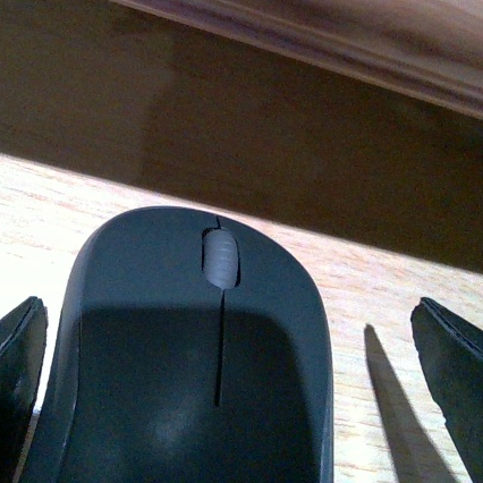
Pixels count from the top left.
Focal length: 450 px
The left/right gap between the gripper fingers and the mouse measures 0.3 inches left.
